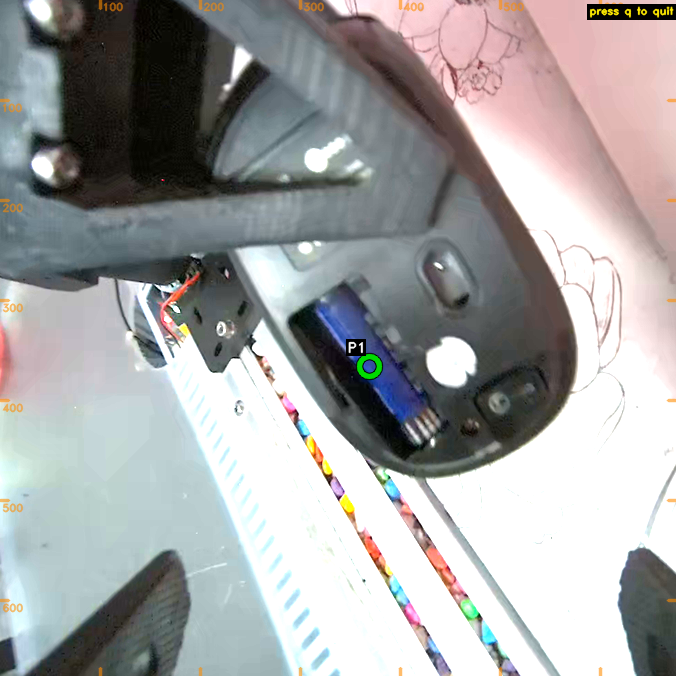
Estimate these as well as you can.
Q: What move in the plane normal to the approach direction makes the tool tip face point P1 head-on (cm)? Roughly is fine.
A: Shift it 1cm to the left and 3cm up.
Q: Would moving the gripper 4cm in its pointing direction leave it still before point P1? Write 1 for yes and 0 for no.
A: 0
